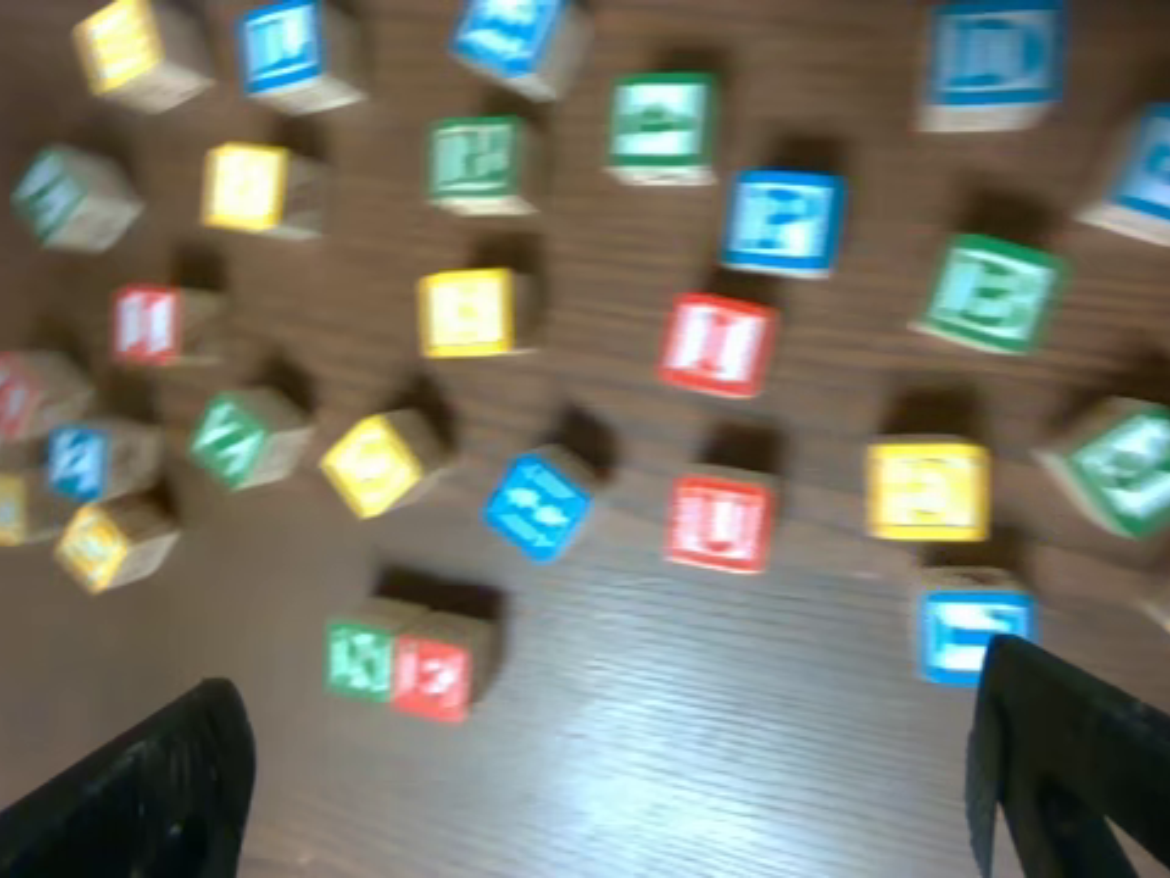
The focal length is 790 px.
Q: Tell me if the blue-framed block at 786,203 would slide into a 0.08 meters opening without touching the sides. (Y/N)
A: Y
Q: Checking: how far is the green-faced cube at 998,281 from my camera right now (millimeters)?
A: Depth: 236 millimeters.
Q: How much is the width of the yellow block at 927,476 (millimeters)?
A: Probably around 35 millimeters.
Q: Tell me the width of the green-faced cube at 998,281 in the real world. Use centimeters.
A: Best guess: 3.3 centimeters.
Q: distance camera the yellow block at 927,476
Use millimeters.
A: Around 246 millimeters.
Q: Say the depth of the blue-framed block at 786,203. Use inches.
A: It's about 9.8 inches away.
